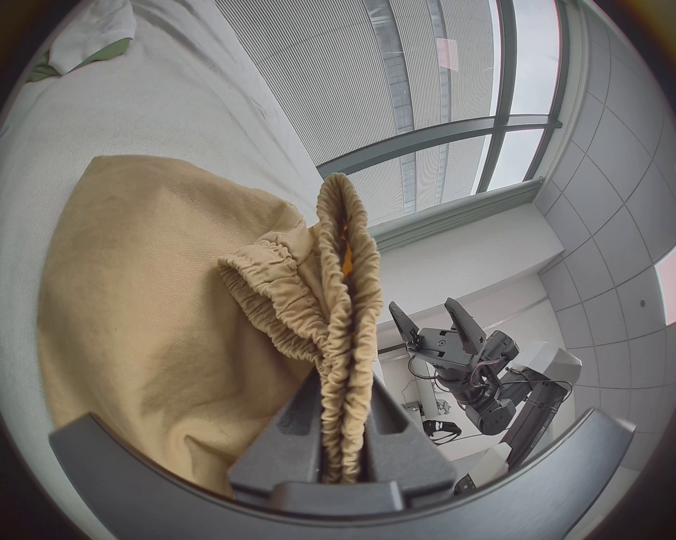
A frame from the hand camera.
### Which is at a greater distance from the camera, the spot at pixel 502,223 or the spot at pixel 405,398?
The spot at pixel 405,398

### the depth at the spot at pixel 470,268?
171 centimetres

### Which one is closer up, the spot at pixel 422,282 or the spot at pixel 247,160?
The spot at pixel 247,160

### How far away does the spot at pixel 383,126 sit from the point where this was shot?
102 centimetres

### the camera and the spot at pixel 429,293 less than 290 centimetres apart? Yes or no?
Yes

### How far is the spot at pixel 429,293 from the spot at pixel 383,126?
158 centimetres

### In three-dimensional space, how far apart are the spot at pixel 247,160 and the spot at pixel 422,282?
191 centimetres

